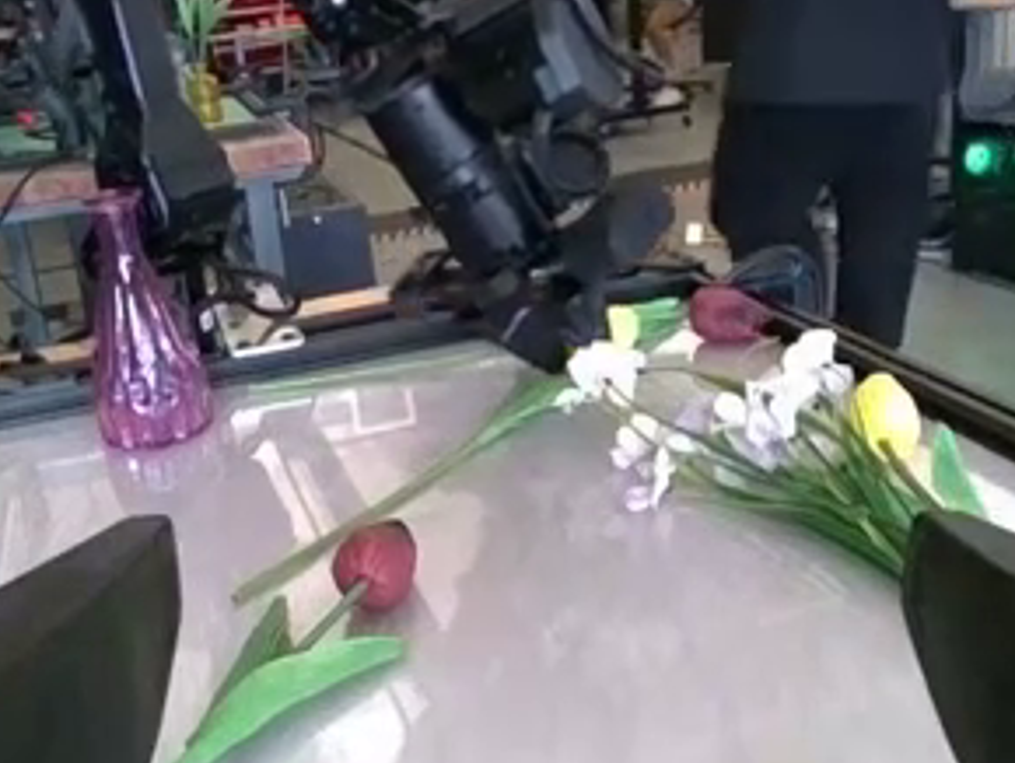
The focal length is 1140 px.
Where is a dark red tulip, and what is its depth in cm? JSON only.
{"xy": [372, 561], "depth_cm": 45.2}
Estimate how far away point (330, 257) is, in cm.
278.1
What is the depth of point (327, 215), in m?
2.745
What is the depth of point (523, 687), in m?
0.406
